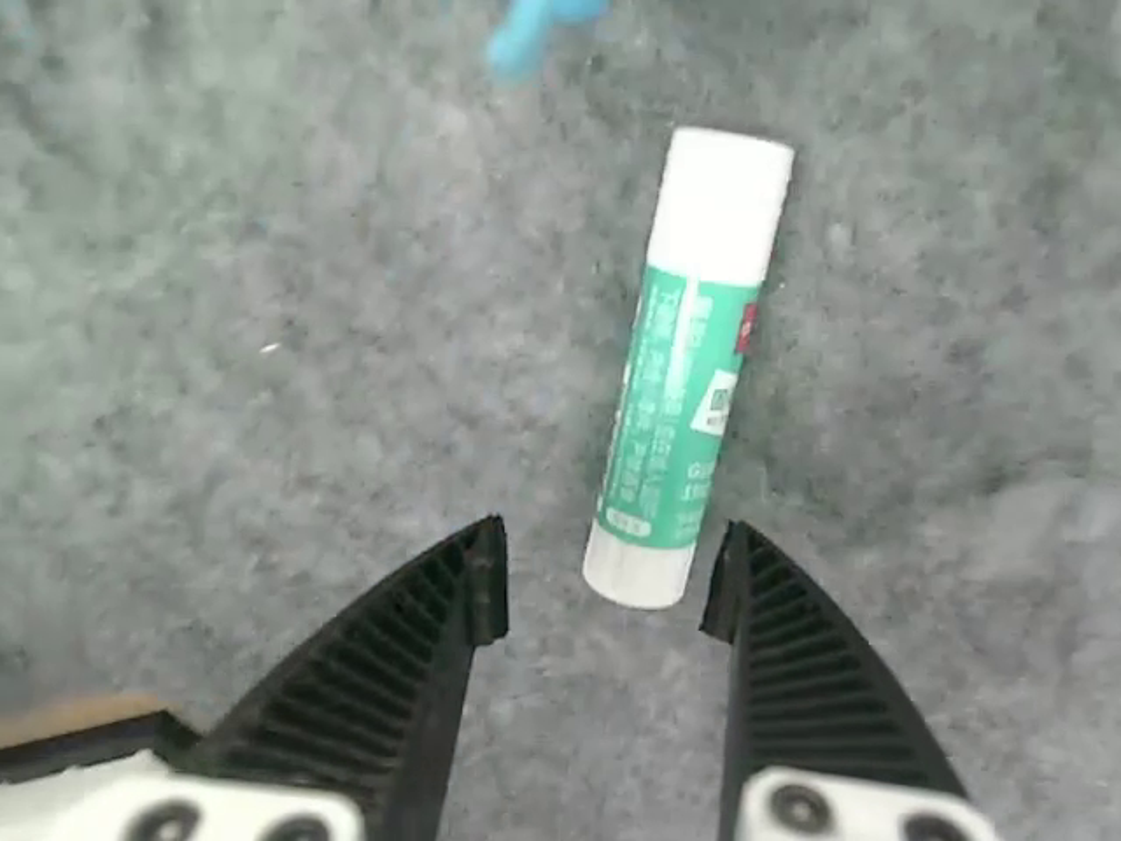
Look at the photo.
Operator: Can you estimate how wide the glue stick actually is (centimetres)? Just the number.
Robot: 2.0
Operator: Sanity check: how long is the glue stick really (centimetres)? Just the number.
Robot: 8.8
